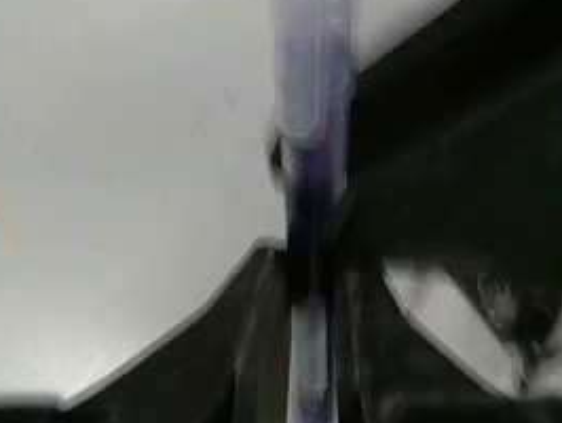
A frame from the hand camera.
1. Say the depth of the surface at (x=210, y=328). Answer in cm. Answer in JSON.
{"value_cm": 10.3}
2. Looking at this photo, what's the depth of the pen at (x=311, y=28) (cm)? Answer in JSON.
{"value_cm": 11.7}
3. Depth of the surface at (x=491, y=369) from the viewer (cm)? Answer in JSON.
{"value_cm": 45.7}
